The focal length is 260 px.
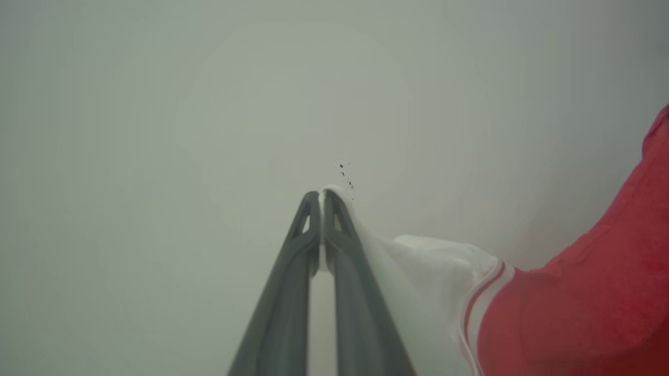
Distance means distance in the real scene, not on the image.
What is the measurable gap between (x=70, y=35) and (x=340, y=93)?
0.382 meters

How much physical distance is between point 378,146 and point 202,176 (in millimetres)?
269

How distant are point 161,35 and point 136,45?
0.120ft

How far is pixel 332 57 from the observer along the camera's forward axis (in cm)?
38.0

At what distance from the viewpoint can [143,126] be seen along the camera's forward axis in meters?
0.347

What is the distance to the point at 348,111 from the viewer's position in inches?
15.43

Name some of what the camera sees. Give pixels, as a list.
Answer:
- garment [574,303]

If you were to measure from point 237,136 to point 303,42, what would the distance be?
0.168m

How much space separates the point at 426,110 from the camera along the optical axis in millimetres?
412

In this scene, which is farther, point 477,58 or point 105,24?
point 477,58

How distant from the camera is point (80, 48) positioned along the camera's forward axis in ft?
1.074

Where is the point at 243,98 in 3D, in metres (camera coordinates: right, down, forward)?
(-0.129, -0.117, 0.365)

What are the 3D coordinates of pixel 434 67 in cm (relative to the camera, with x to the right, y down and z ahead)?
(16.1, -17.9, 40.3)

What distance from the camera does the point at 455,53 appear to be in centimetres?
40.4

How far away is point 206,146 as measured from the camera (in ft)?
1.192

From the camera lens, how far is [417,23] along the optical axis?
392 millimetres

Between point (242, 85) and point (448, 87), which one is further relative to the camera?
point (448, 87)
